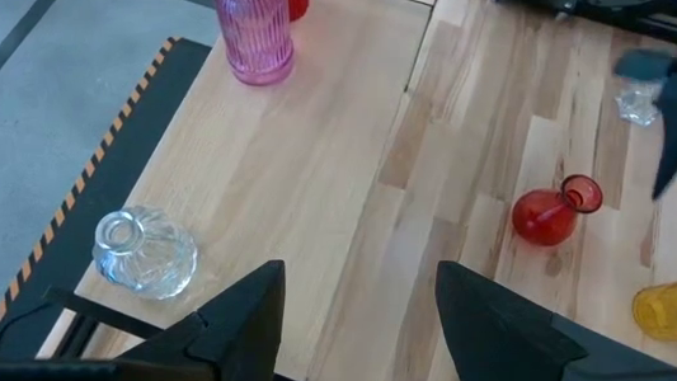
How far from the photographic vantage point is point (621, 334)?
18.46 inches

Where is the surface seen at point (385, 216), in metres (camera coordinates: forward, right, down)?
(0.513, 0.058, 0.033)

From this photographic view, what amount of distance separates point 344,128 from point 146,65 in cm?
147.5

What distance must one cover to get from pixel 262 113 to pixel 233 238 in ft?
0.406

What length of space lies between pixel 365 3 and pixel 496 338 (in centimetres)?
43.9

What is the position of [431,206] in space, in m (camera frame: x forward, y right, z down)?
(0.521, 0.117, 0.020)

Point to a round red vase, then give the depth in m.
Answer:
[545,215], 0.459 m

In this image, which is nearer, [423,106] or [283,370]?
[283,370]

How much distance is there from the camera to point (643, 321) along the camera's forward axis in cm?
46.3

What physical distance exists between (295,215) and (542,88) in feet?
1.464

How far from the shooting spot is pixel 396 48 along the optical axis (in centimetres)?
42.9

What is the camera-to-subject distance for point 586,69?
24.37 inches

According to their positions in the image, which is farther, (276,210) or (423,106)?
(423,106)

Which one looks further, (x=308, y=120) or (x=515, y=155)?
(x=515, y=155)

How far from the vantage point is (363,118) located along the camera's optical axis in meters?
0.394

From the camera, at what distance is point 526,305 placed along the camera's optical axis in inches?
3.07

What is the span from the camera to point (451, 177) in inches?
21.19

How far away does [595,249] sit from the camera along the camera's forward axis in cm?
50.8
